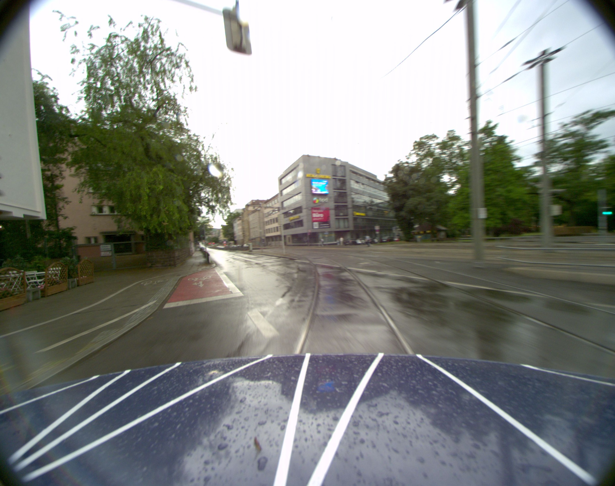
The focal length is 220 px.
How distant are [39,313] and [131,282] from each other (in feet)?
16.2

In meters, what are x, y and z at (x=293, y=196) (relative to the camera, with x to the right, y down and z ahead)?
(-3.71, -11.73, 51.97)

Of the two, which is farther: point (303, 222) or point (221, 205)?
point (303, 222)

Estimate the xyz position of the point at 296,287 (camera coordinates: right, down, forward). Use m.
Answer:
(-0.48, 1.58, 8.21)

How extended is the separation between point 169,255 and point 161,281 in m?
6.85

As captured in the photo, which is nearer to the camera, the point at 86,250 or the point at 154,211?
the point at 154,211

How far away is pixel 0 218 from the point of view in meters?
9.10

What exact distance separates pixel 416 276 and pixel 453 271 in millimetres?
1864

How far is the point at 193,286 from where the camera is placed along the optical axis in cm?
915

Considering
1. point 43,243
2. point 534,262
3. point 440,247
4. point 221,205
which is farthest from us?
point 440,247

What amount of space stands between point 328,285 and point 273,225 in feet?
228

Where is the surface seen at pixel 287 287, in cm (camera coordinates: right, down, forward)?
(-79, 155, 794)

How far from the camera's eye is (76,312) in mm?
5986

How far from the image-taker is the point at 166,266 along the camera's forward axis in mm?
16503

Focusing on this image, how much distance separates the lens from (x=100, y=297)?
25.5ft

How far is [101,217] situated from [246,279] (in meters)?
33.0

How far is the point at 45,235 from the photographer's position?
1336cm

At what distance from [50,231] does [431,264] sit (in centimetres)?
2399

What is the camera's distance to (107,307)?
245 inches

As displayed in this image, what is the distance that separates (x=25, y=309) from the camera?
653 cm

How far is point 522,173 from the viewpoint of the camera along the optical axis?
79.3ft

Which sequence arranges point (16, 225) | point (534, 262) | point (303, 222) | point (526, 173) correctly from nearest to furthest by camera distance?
1. point (534, 262)
2. point (16, 225)
3. point (526, 173)
4. point (303, 222)

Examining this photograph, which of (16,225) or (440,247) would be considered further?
(440,247)
